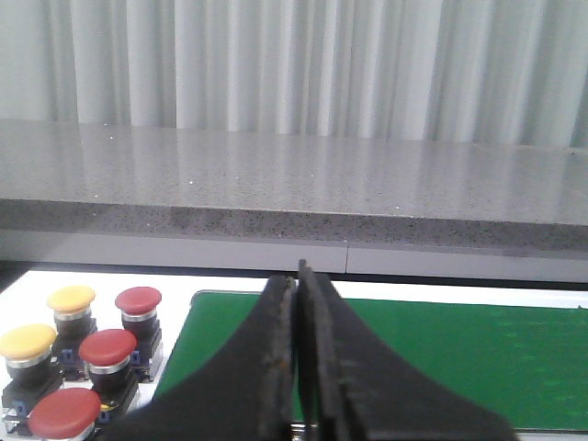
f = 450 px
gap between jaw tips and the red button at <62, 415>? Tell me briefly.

My estimate: 9.0 inches.

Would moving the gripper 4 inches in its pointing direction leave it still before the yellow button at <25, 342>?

Yes.

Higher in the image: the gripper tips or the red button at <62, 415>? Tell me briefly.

In the image, the gripper tips appear higher than the red button at <62, 415>.

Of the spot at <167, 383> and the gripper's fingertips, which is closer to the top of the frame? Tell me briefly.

The gripper's fingertips are nearer the top of the frame than the spot at <167, 383>.

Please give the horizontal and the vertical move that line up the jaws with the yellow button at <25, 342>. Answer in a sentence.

The offset is 7.7 inches to the left and 5.6 inches down.

